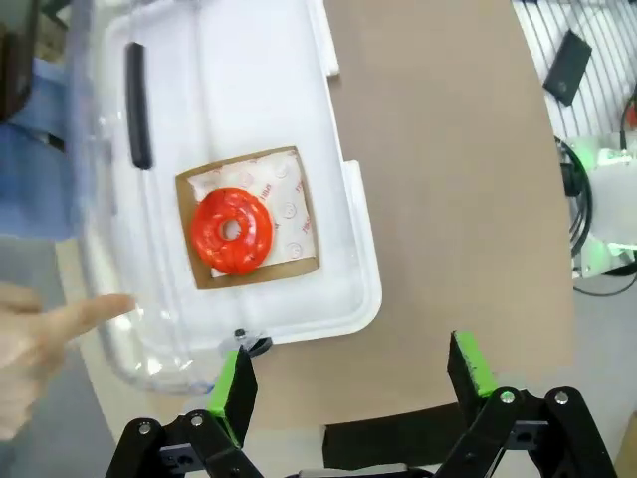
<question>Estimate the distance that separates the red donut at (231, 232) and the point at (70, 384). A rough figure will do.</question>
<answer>About 179cm</answer>
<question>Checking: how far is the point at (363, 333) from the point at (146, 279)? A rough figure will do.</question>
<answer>About 27cm</answer>
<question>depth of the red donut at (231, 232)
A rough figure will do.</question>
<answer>About 38cm</answer>
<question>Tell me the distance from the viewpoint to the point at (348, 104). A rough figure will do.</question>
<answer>About 38cm</answer>
